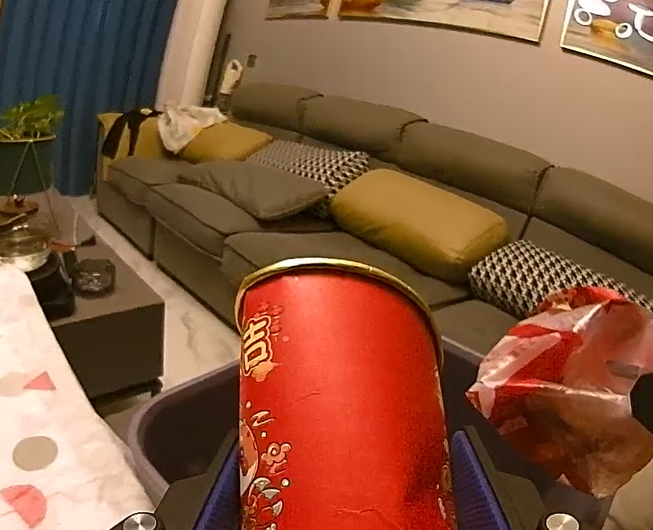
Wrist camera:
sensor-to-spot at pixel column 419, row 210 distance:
1.6 metres.
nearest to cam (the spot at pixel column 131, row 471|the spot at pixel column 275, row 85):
The spot at pixel column 131, row 471.
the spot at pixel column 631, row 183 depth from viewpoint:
1.4 metres.
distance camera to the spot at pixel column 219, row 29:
2.9 metres.
